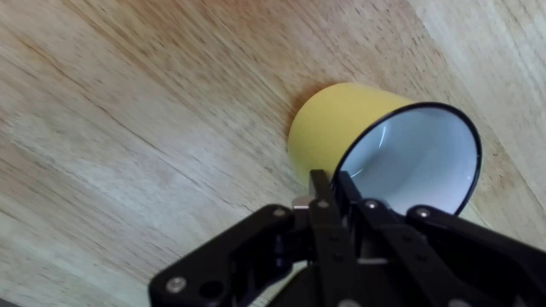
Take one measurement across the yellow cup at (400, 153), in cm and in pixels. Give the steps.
Real span: about 11.5 cm
Edges: (291, 127), (479, 172)
Apparent span = sqrt((479 - 291)^2 + (172 - 127)^2) = 193 px
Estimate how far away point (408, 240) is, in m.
0.097
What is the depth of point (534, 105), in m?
0.276
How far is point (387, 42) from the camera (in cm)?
22.8
